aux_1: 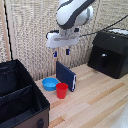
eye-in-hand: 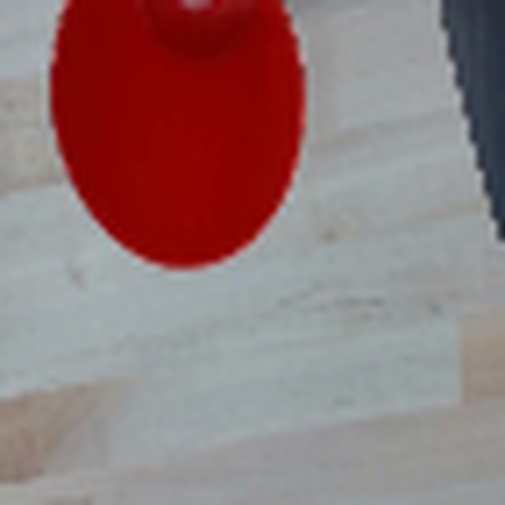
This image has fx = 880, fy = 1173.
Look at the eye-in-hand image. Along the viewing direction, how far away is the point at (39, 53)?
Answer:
31.8 centimeters
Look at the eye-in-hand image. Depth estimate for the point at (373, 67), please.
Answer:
31.8 centimeters
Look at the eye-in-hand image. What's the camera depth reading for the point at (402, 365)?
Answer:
36.3 centimeters
